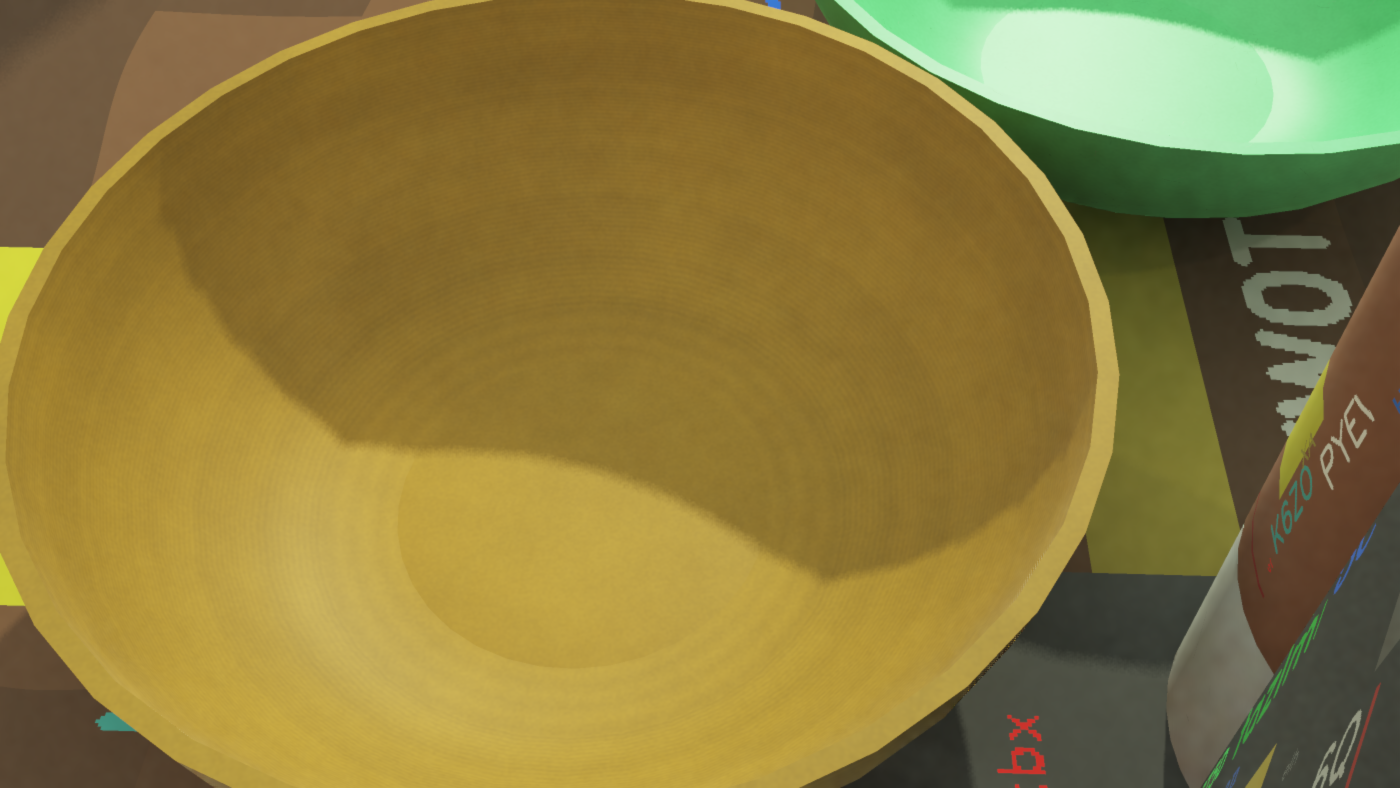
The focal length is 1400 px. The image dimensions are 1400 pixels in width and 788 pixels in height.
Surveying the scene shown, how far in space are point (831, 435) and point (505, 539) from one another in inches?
2.41

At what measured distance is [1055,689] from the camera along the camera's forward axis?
22.9 centimetres

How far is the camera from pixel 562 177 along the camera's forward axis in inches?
10.81

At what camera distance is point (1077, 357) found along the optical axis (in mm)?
209

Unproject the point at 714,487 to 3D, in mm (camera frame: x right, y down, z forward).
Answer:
(3, 17, 250)

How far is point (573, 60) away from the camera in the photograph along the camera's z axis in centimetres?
26.7

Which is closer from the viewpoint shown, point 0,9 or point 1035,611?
point 1035,611

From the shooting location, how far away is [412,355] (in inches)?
10.47

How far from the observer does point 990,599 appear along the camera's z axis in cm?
20.0

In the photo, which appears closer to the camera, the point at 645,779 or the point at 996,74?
the point at 645,779

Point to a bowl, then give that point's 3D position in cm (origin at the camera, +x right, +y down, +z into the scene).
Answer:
(554, 406), at (-2.7, 0.2, 26.2)

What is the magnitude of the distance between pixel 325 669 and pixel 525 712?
3.2 centimetres

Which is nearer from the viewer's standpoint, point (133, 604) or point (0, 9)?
point (133, 604)

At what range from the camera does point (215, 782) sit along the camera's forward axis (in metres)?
0.17

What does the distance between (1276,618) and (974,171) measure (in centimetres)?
9.2

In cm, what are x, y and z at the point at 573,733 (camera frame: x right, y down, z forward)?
(-2.0, 5.3, 21.8)

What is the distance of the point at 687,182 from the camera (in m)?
0.27
